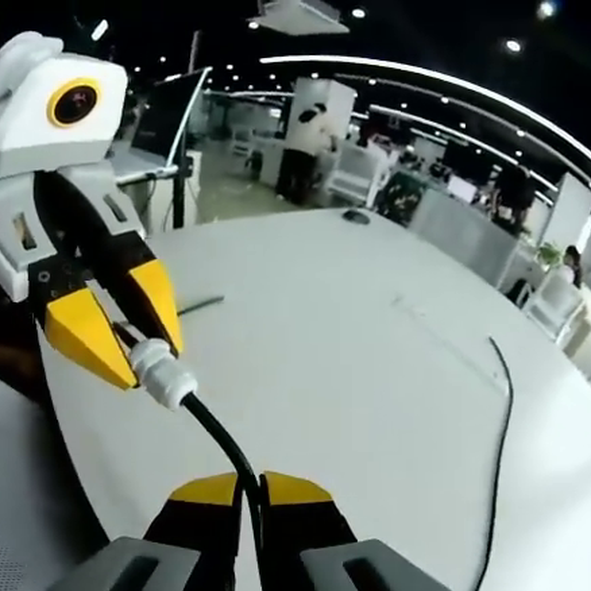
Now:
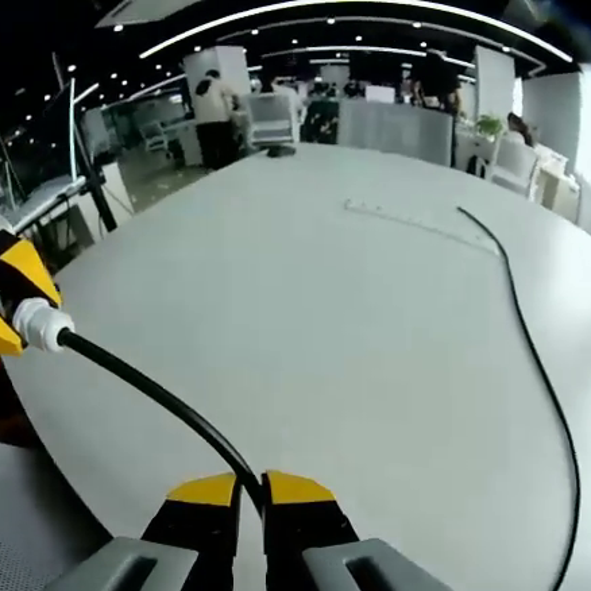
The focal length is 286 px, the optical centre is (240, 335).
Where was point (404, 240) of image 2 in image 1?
[432, 355]
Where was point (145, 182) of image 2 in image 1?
[214, 179]
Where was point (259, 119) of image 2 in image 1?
[344, 168]
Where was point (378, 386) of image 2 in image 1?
[365, 476]
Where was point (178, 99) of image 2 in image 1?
[277, 114]
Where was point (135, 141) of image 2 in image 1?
[222, 135]
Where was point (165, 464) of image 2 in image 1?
[173, 475]
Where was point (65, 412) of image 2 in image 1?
[89, 388]
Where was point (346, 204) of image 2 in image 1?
[396, 299]
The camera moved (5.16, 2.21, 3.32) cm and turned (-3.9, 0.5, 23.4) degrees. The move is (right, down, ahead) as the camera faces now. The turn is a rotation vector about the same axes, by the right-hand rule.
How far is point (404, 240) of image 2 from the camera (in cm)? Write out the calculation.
Match in image 1: (432, 355)
Lens distortion: too large to triangulate
Depth by eye ~ 37.2 cm
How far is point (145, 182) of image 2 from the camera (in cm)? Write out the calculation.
Match in image 1: (214, 179)
Lens distortion: too large to triangulate
Depth by eye ~ 356.0 cm
